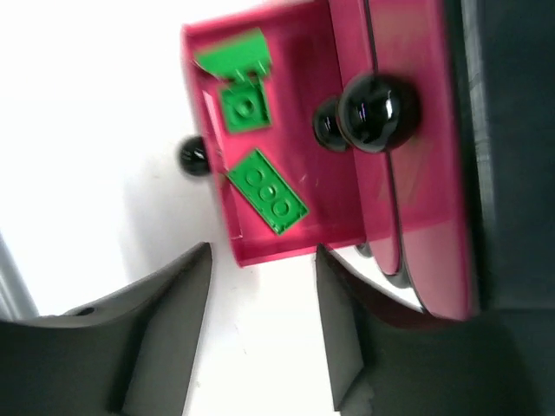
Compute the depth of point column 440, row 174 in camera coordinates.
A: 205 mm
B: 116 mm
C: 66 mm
B

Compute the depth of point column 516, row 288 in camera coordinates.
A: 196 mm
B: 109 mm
B

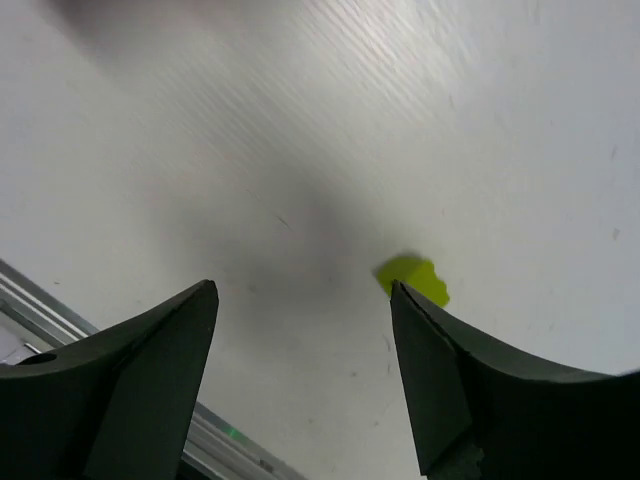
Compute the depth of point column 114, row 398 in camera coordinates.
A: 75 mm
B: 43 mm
A

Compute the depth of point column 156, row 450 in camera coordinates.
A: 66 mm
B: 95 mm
B

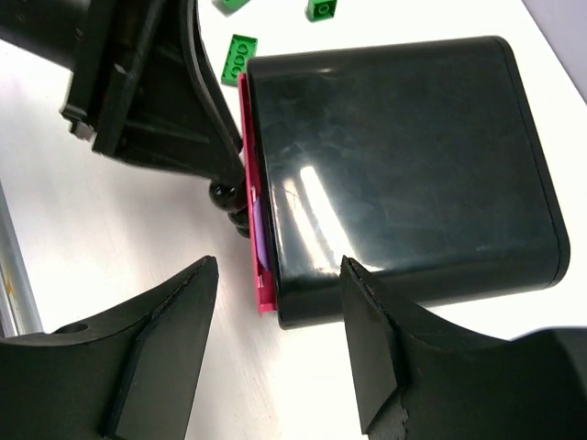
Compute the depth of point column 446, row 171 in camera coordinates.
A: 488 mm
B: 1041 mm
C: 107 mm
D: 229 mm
D

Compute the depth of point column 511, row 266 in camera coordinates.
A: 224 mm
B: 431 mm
A

